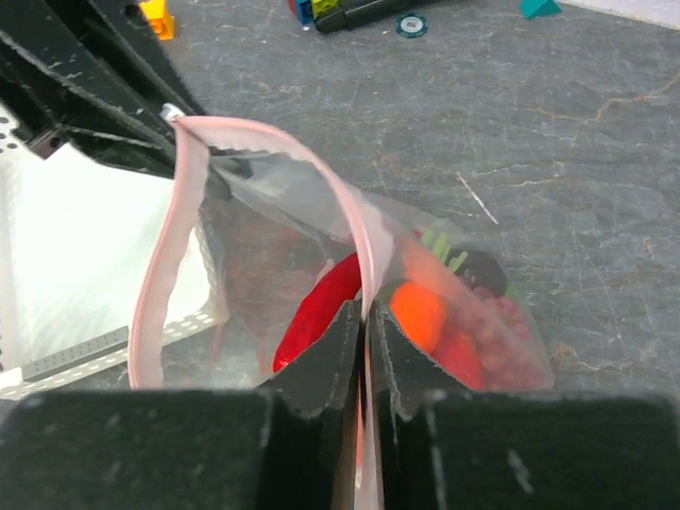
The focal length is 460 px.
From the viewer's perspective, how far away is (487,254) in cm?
43.4

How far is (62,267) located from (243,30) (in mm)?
349

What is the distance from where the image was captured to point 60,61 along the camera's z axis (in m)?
0.181

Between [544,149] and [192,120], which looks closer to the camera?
[192,120]

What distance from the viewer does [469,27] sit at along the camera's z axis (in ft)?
1.814

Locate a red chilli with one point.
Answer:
[315, 313]

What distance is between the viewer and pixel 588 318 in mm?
402

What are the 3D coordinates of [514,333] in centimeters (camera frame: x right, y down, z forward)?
(15.6, 7.0, 40.0)

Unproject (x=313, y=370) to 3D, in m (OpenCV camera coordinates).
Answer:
(-0.005, 0.022, 0.089)

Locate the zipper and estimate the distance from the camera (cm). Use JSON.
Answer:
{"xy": [157, 271], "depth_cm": 19.9}

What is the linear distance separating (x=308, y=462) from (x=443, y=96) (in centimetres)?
52.3

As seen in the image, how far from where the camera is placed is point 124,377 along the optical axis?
419 millimetres

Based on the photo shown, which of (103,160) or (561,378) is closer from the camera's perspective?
(103,160)

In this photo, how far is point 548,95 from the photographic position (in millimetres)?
503

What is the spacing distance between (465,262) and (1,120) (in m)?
0.495

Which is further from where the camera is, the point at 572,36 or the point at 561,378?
the point at 572,36

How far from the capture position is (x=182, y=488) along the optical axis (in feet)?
0.101

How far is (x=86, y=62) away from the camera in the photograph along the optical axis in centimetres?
18.6

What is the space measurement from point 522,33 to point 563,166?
19.3cm
